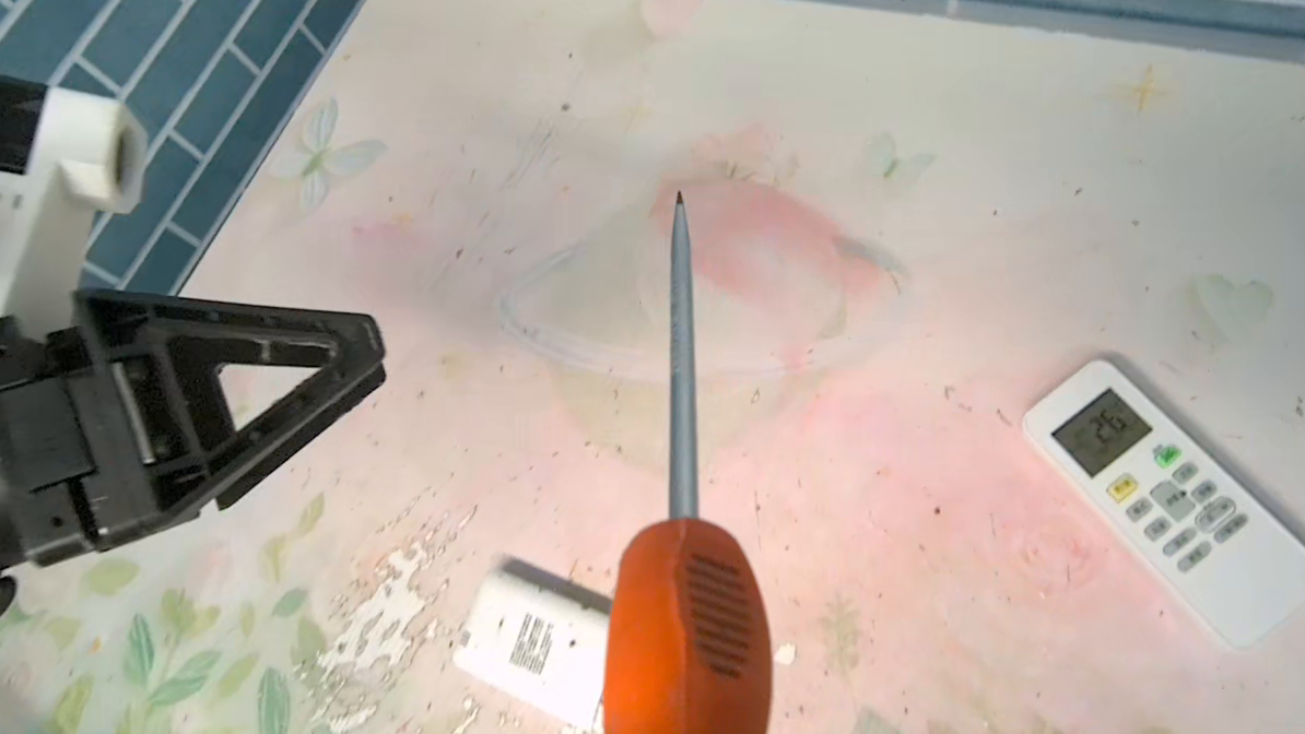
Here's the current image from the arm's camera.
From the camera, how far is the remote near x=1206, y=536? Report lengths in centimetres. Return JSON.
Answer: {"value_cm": 33.9}
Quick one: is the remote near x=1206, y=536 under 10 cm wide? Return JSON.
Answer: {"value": true}
